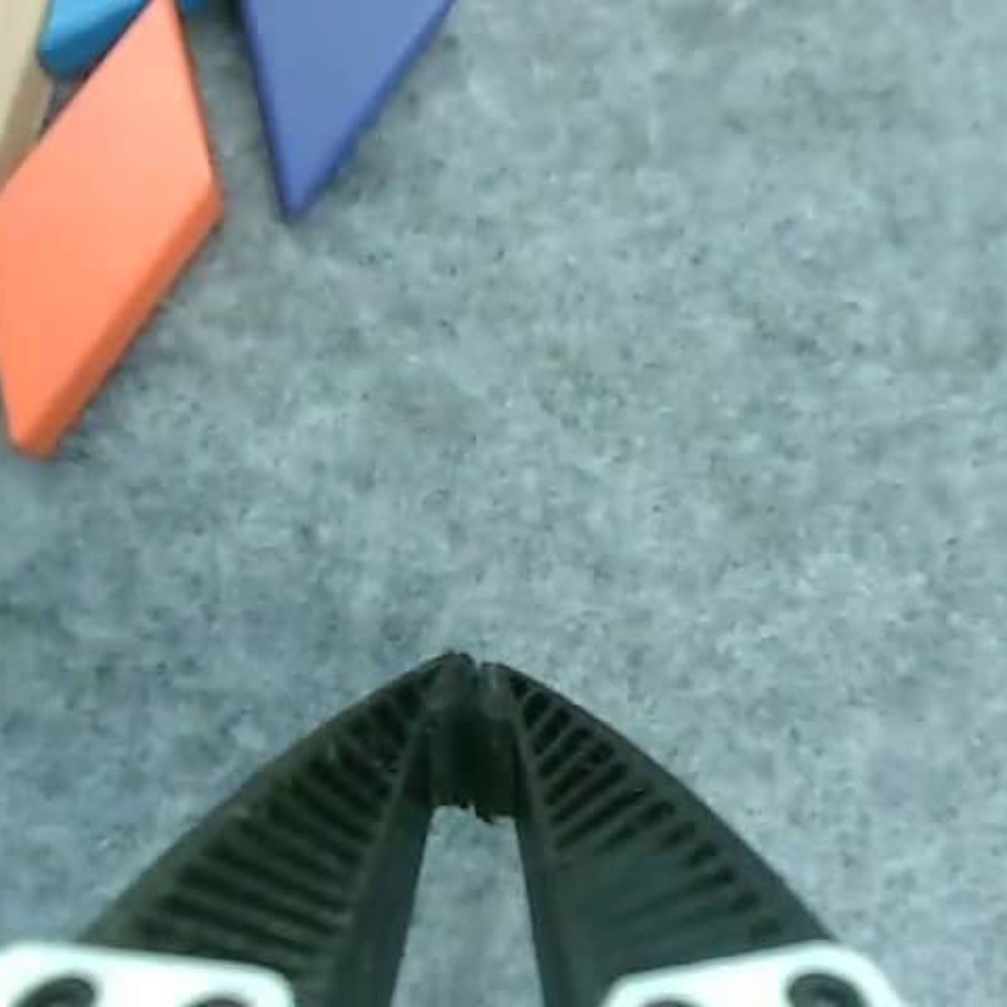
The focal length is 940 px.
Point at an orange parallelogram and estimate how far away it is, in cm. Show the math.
Location: (89, 233)
Opposite edges: (17, 169), (173, 281)
Apparent size = sqrt((173 - 17)**2 + (281 - 169)**2) = 192 px
Physical size ~ 2.7 cm
Depth = focal length * physical size / apparent size = 940 * 2.7 / 192 = 13.2 cm
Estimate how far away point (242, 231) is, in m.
0.147
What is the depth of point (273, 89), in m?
0.143
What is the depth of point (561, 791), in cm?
10.1
